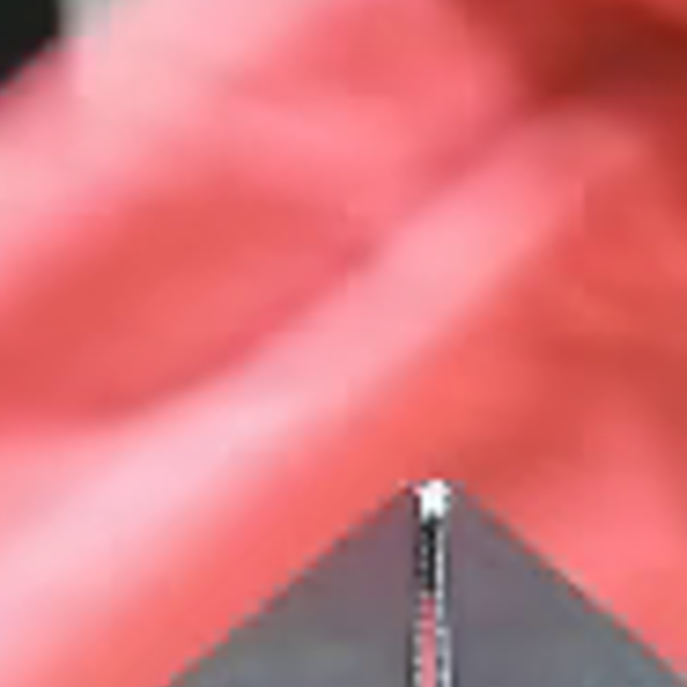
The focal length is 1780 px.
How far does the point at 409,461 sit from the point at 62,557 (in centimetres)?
5.1

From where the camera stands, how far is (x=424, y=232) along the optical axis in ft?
0.83

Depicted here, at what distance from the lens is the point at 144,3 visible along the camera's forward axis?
9.48 inches

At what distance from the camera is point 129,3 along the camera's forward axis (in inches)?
9.47

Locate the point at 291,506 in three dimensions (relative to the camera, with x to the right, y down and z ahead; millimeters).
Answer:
(-7, 23, 256)

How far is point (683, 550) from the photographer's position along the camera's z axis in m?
0.27

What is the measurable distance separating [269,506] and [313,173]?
0.157ft

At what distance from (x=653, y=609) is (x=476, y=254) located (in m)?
0.06

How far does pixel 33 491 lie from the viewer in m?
0.25

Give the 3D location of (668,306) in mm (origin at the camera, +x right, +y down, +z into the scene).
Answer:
(48, -5, 260)

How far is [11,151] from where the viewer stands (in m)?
0.24

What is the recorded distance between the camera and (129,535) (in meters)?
0.25

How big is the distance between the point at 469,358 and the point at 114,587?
60 mm

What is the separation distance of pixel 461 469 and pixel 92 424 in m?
0.05

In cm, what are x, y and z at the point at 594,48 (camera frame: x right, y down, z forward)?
(3.6, -4.2, 25.2)

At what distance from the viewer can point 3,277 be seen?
0.800 feet

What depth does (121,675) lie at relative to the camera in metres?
0.26
